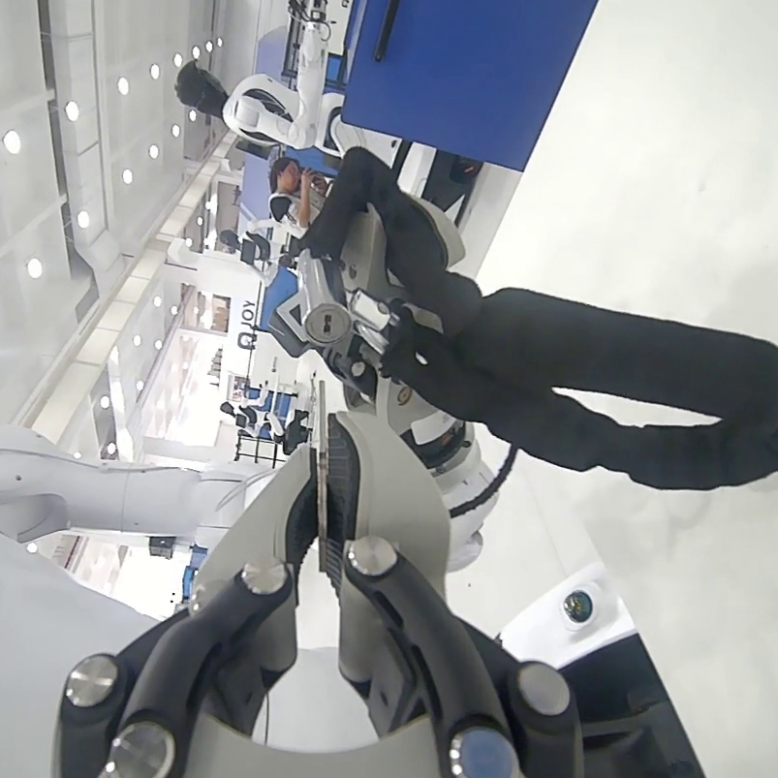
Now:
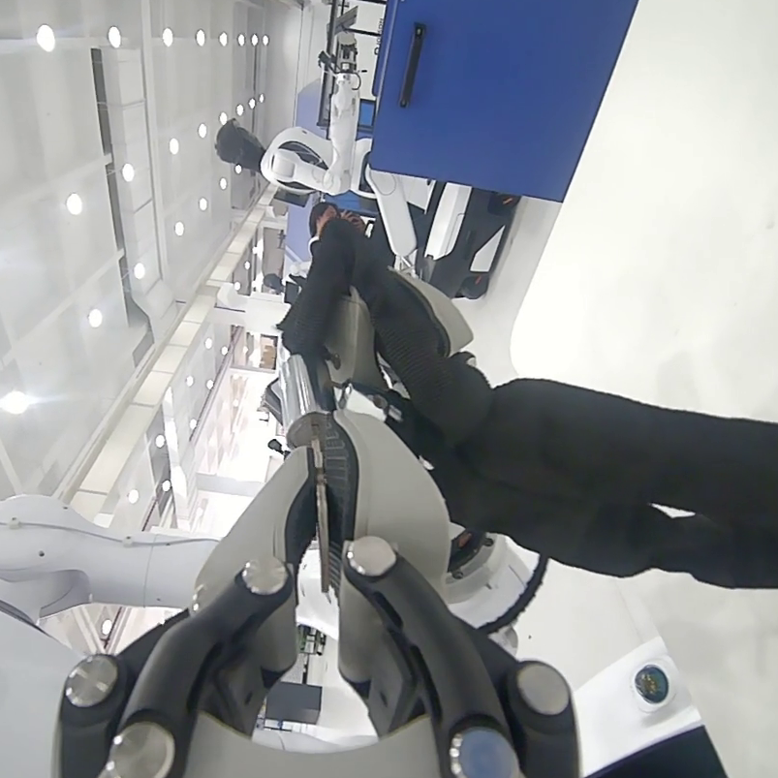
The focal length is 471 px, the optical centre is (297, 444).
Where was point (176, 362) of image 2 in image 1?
[123, 320]
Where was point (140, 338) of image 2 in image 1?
[83, 292]
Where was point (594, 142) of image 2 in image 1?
[556, 108]
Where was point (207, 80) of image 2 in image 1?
[160, 20]
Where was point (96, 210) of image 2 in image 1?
[36, 150]
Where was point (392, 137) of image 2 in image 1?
[365, 90]
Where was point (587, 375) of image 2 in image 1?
hidden
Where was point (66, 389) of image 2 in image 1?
[3, 344]
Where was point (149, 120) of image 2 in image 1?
[97, 57]
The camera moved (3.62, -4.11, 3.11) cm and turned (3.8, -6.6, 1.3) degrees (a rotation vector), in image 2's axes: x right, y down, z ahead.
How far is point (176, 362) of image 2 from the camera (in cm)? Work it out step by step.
Same point in image 1: (123, 320)
Lens distortion: small
With the camera's turn undone = (123, 320) rotated by (-3.8, 6.6, -1.3) degrees = (182, 360)
Shift in x = 182 − 176 = 6 px, too small to triangulate
Depth ≈ 558.9 cm
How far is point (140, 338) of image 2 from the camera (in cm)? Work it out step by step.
Same point in image 1: (83, 292)
Lens distortion: small
With the camera's turn undone = (83, 292) rotated by (-3.8, 6.6, -1.3) degrees = (146, 336)
Shift in x = 146 − 140 = 6 px, too small to triangulate
Depth ≈ 558.2 cm
